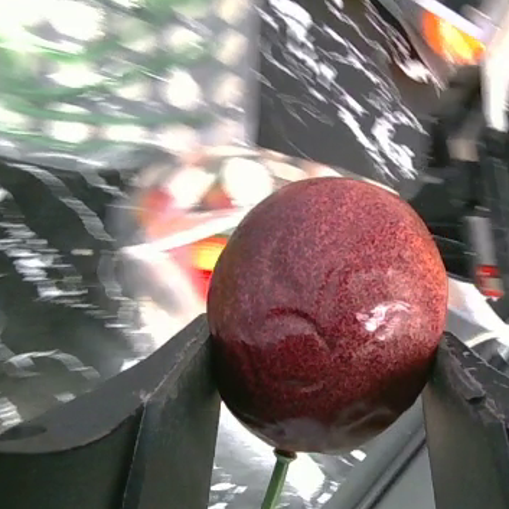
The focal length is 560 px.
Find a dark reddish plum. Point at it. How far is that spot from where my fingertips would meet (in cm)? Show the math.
Where the fingertips would meet: pixel (325, 327), depth ≈ 14.9 cm
Dark reddish plum: pixel (328, 315), depth ≈ 10.7 cm
Forward = object depth - fingertip depth = 10.7 - 14.9 = -4.2 cm
Right of the fingertips ≈ 0.1 cm
Down from the fingertips ≈ -0.8 cm
Total distance = sqrt(forward^2 + right^2 + down^2) = sqrt((-4.2)^2 + 0.1^2 + (-0.8)^2) = 4.3 cm
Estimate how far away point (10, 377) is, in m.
0.40
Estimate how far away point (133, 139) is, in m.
0.45
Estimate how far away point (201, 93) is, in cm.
47.2
